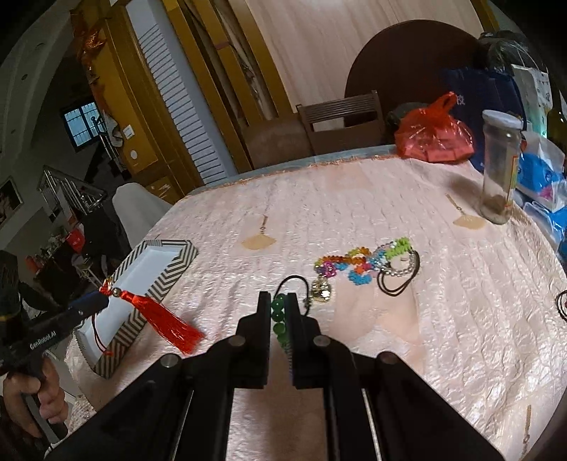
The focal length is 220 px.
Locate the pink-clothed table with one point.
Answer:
(354, 199)

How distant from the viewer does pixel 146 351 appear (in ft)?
0.88

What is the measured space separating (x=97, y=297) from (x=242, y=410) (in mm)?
193

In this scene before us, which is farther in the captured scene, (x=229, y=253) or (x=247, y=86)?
(x=247, y=86)

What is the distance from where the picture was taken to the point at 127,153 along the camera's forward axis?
1.16m

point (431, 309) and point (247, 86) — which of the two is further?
point (247, 86)

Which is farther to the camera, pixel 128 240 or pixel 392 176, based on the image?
pixel 128 240

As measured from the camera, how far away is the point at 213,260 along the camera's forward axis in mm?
403

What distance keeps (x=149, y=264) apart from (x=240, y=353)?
512 mm

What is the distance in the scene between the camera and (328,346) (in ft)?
0.22

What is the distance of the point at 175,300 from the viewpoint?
0.34 metres

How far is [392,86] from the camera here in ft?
2.40

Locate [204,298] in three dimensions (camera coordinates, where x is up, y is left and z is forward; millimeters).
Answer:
(-90, 112, 328)

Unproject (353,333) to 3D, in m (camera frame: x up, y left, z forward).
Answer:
(-0.096, -0.085, 0.205)

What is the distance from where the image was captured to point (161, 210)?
106.8cm

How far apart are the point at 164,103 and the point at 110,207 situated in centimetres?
69.8

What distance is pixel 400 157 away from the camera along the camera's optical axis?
46.9 centimetres

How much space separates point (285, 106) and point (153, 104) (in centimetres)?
81.5
